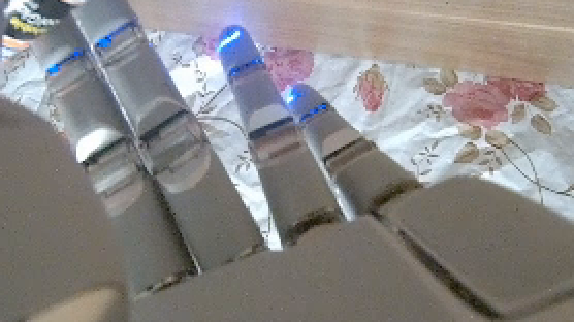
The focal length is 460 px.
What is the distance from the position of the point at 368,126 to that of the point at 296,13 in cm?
16.1

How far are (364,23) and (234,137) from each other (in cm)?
20.1

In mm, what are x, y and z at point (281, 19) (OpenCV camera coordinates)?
(-7, -119, 422)

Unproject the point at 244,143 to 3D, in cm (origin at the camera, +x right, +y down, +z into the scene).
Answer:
(-5.2, -1.9, 53.1)

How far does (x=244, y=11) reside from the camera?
414 millimetres

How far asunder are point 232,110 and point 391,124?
17.7cm

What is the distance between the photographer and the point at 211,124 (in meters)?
0.539

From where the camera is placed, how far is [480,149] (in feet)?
1.616

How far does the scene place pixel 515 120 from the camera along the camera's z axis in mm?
496

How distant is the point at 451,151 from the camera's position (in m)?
0.496

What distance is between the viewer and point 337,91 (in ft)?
1.711

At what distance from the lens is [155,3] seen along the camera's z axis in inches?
16.92

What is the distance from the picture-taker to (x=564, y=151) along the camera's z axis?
48.8 cm

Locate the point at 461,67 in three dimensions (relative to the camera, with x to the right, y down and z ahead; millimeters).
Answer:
(170, -87, 486)

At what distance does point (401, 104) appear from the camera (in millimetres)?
510
